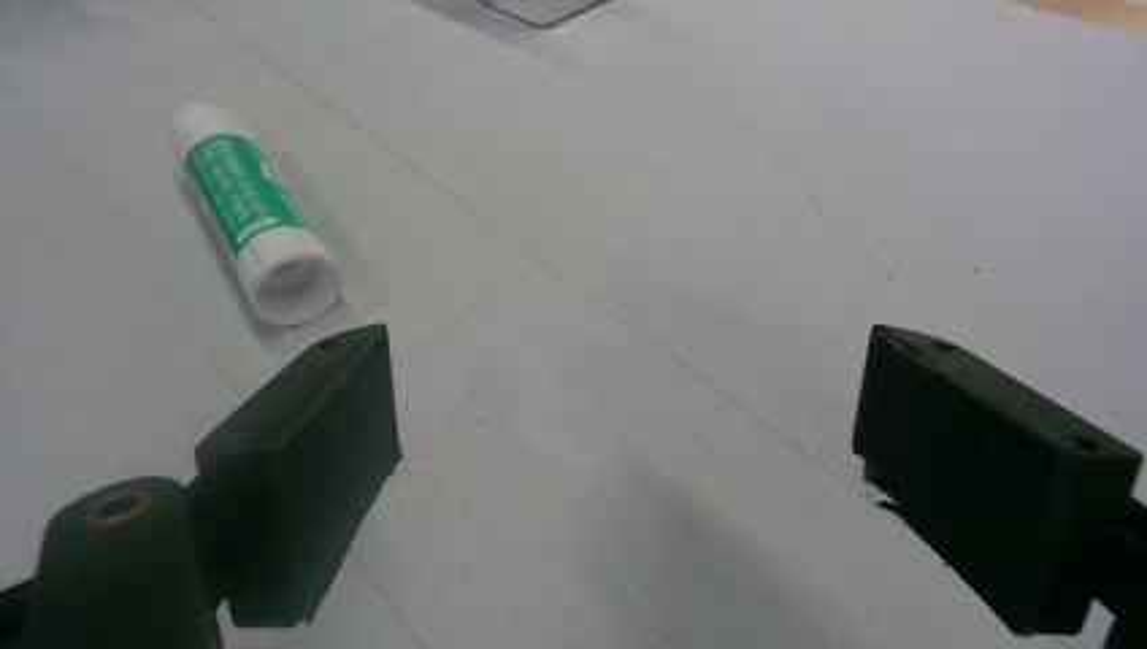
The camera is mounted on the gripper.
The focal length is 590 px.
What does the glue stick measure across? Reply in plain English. The true width of the glue stick is 22 millimetres.
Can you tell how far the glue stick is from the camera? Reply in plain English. In this image, the depth of the glue stick is roughly 157 millimetres.
